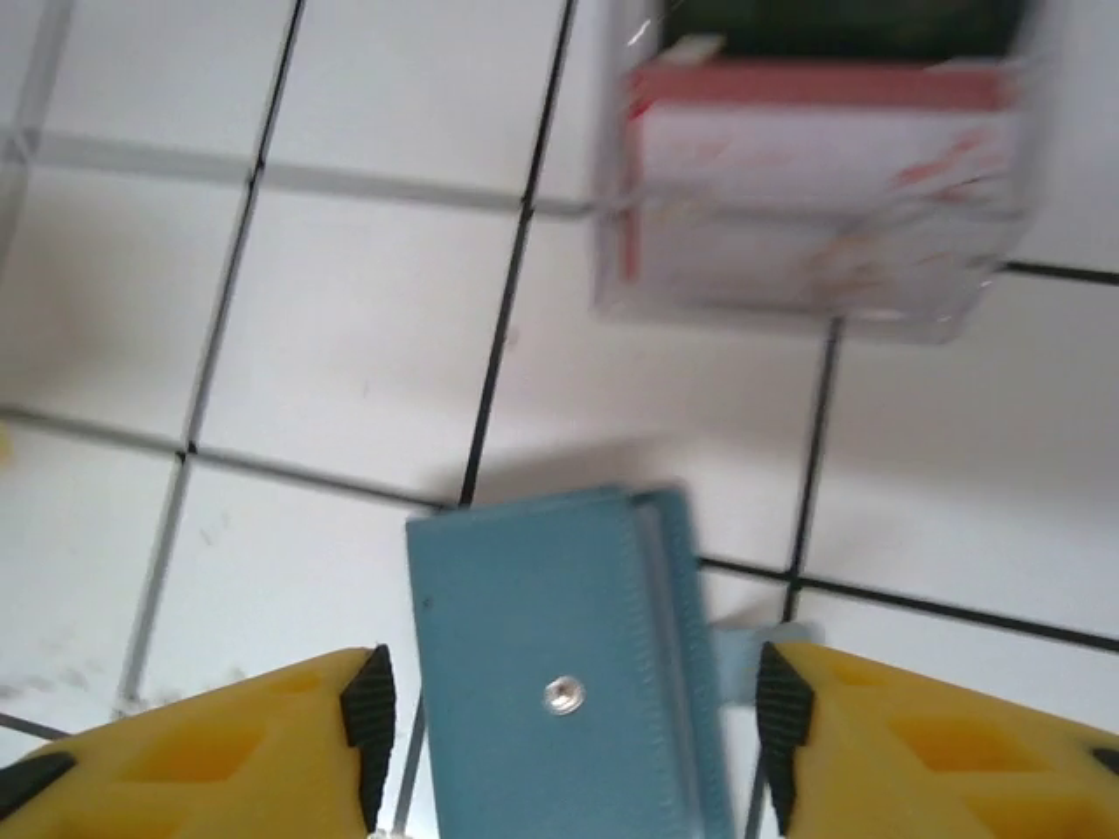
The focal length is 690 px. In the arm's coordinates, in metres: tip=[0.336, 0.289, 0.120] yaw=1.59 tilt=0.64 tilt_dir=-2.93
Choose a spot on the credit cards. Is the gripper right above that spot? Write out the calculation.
Credit cards: pixel (824, 158)
Going straight down, the gripper lands at: (621, 612)
Offset right in the image ≈ 0.054 m
Offset up in the image ≈ 0.107 m
Image right, in the arm's axes = (cos(yaw), sin(yaw)) = (cos(1.59), sin(1.59)) = (-0.019, 1.000)
Image up, in the arm's axes = (-sin(yaw), cos(yaw)) = (-1.000, -0.019)
Move = offset right × image right + offset up × image up = 0.054 × (-0.019, 1.000) + 0.107 × (-1.000, -0.019) = (-0.108, 0.052) m
Target = tip + move = (0.336, 0.289) + (-0.108, 0.052) = (0.228, 0.341) m
Distance to move = √((-0.108)² + 0.052²) = 0.120 m
Lined up (within 0.02 m)? 0.120 ≥ 0.02, so no
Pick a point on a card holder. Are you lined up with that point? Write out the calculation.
Card holder: pixel (560, 684)
Going straight down, the gripper lands at: (621, 612)
Offset right in the image ≈ -0.017 m
Offset up in the image ≈ -0.019 m
Image right, in the arm's axes = (cos(yaw), sin(yaw)) = (cos(1.59), sin(1.59)) = (-0.019, 1.000)
Image up, in the arm's axes = (-sin(yaw), cos(yaw)) = (-1.000, -0.019)
Move = offset right × image right + offset up × image up = -0.017 × (-0.019, 1.000) + (-0.019) × (-1.000, -0.019) = (0.019, -0.017) m
Target = tip + move = (0.336, 0.289) + (0.019, -0.017) = (0.355, 0.272) m
Distance to move = √(0.019² + (-0.017)²) = 0.025 m
Lined up (within 0.02 m)? 0.025 ≥ 0.02, so no
